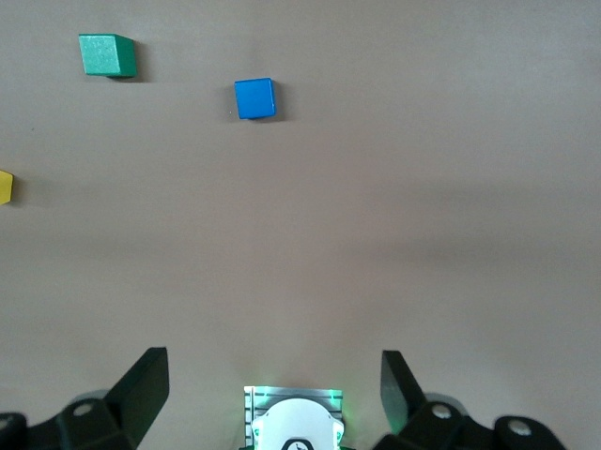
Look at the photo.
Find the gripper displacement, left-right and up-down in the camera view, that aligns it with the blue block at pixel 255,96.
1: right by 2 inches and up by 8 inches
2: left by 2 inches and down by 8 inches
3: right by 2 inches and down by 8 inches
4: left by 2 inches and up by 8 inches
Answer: 4
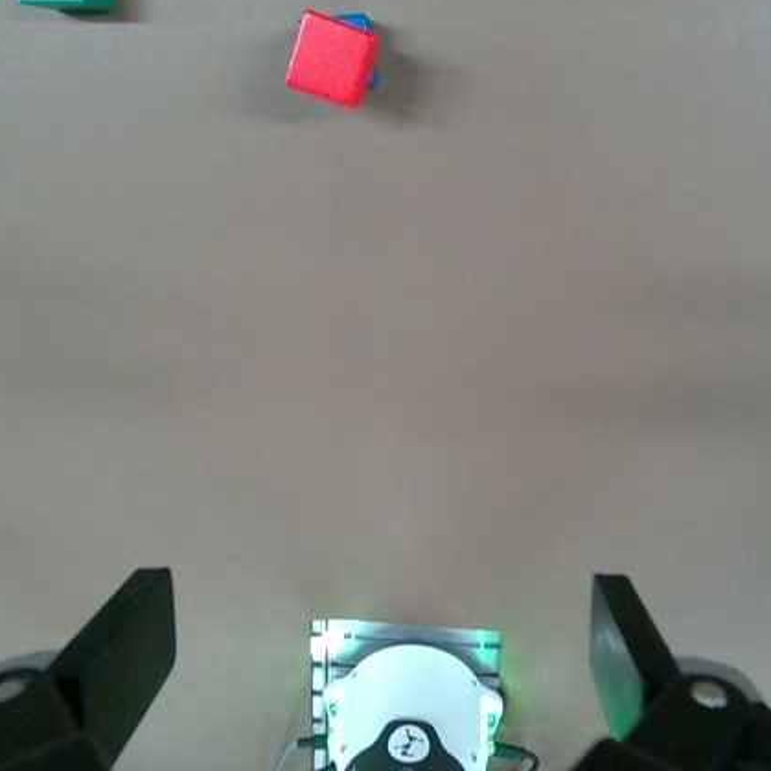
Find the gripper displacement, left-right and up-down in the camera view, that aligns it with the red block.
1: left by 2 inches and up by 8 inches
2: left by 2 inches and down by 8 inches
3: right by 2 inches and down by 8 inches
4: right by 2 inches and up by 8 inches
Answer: 1
